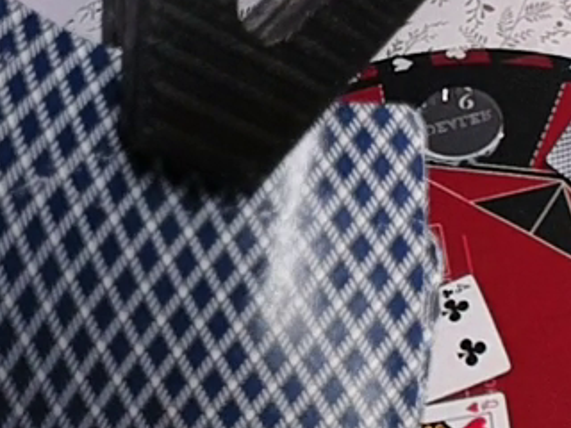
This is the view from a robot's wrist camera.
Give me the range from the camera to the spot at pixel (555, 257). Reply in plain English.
The distance between the lens and the spot at pixel (555, 257) is 32.2 cm.
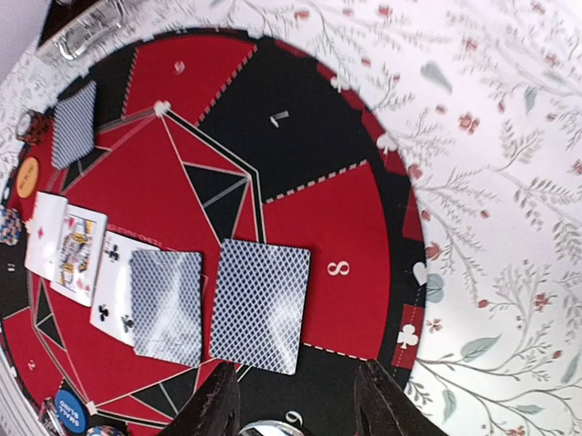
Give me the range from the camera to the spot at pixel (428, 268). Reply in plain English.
The distance between the lens and the spot at pixel (428, 268) is 18.8 cm.
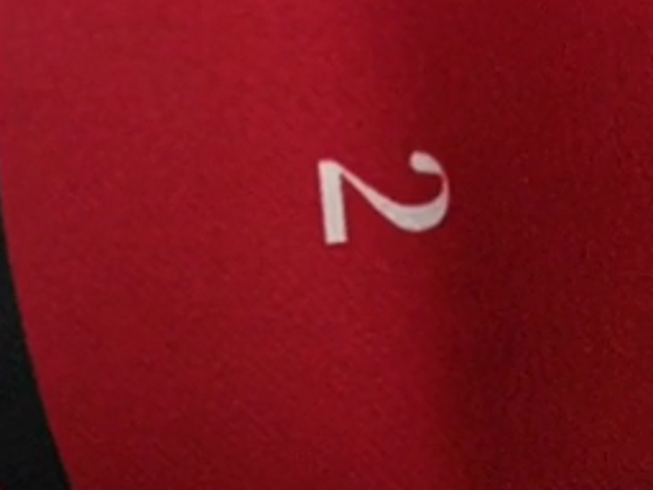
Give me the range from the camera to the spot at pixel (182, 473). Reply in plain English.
The distance between the lens and the spot at pixel (182, 473) is 9.7 cm.
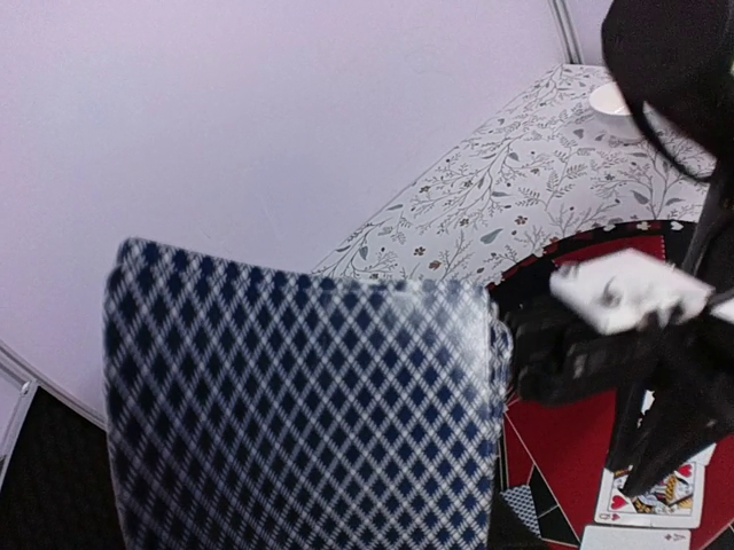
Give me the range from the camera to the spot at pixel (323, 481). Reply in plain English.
The distance between the lens and the spot at pixel (323, 481) is 5.3 cm.
